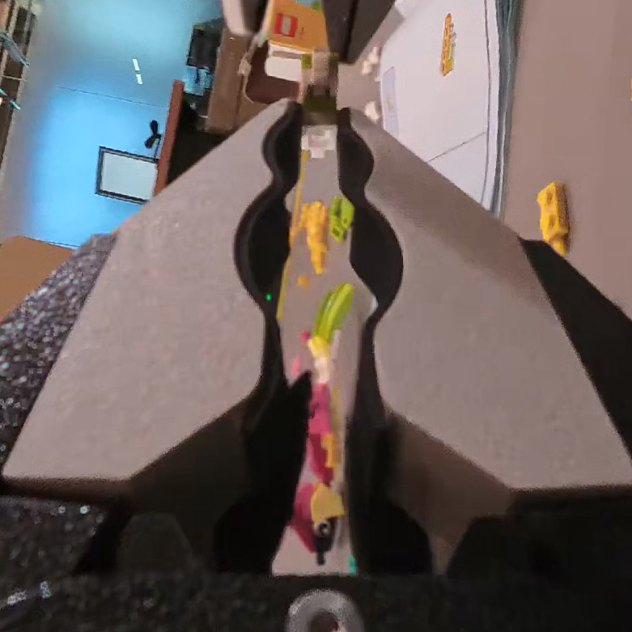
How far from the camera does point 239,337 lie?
0.08 metres

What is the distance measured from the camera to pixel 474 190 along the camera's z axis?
24.1 centimetres

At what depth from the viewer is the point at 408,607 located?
0.188ft

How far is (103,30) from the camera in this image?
382.3cm

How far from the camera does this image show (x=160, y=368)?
78 millimetres

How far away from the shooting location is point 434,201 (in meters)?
0.10

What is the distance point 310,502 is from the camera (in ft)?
1.18
